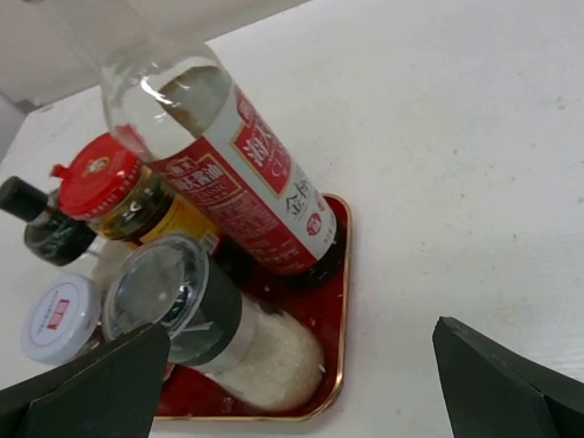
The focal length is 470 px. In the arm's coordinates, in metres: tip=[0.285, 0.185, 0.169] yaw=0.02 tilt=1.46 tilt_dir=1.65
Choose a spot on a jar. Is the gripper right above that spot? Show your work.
Jar: pixel (243, 342)
Where the gripper would land: (428, 434)
Offset right in the image: about -0.067 m
Offset up in the image: about 0.034 m
Image right, in the arm's axes = (cos(yaw), sin(yaw)) = (cos(0.02), sin(0.02)) = (1.000, 0.020)
Image up, in the arm's axes = (-sin(yaw), cos(yaw)) = (-0.020, 1.000)
Move = offset right * image right + offset up * image up = -0.067 * (1.000, 0.020) + 0.034 * (-0.020, 1.000) = (-0.068, 0.033) m
Goal = tip + move = (0.285, 0.185) + (-0.068, 0.033) = (0.217, 0.218) m
Length of the move = sqrt((-0.068)^2 + 0.033^2) = 0.076 m
Lined up (within 0.02 m)? 0.076 >= 0.02, so no
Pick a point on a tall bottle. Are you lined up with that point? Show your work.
Tall bottle: pixel (175, 106)
Where the gripper would land: (428, 434)
Offset right in the image: about -0.052 m
Offset up in the image: about 0.112 m
Image right, in the arm's axes = (cos(yaw), sin(yaw)) = (cos(0.02), sin(0.02)) = (1.000, 0.020)
Image up, in the arm's axes = (-sin(yaw), cos(yaw)) = (-0.020, 1.000)
Move = offset right * image right + offset up * image up = -0.052 * (1.000, 0.020) + 0.112 * (-0.020, 1.000) = (-0.054, 0.111) m
Goal = tip + move = (0.285, 0.185) + (-0.054, 0.111) = (0.231, 0.296) m
Length of the move = sqrt((-0.054)^2 + 0.111^2) = 0.123 m
Lined up (within 0.02 m)? 0.123 >= 0.02, so no
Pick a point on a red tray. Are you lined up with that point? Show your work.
Red tray: pixel (190, 397)
Where the gripper would land: (428, 434)
Offset right in the image: about -0.170 m
Offset up in the image: about 0.044 m
Image right, in the arm's axes = (cos(yaw), sin(yaw)) = (cos(0.02), sin(0.02)) = (1.000, 0.020)
Image up, in the arm's axes = (-sin(yaw), cos(yaw)) = (-0.020, 1.000)
Move = offset right * image right + offset up * image up = -0.170 * (1.000, 0.020) + 0.044 * (-0.020, 1.000) = (-0.171, 0.041) m
Goal = tip + move = (0.285, 0.185) + (-0.171, 0.041) = (0.114, 0.226) m
Length of the move = sqrt((-0.171)^2 + 0.041^2) = 0.176 m
Lined up (within 0.02 m)? 0.176 >= 0.02, so no
